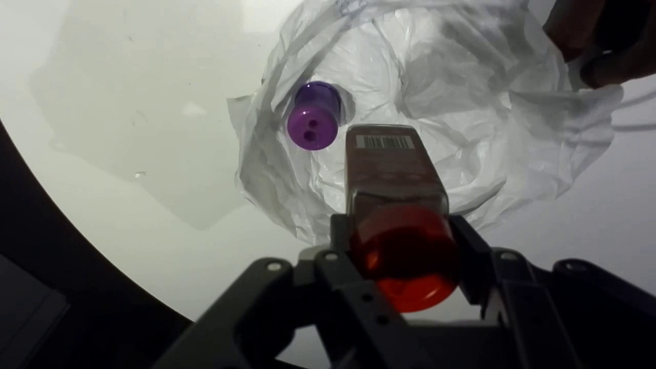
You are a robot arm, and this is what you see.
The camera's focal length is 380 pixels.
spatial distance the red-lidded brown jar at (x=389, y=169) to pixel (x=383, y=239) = 5 centimetres.
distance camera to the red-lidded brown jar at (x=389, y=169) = 17 centimetres.
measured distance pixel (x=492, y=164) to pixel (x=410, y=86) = 11 centimetres.
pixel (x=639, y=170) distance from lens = 39 centimetres.
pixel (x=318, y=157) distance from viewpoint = 40 centimetres.
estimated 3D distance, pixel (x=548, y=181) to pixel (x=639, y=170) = 13 centimetres.
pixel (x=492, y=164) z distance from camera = 36 centimetres.
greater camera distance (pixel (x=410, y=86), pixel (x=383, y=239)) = Pixel (x=410, y=86).
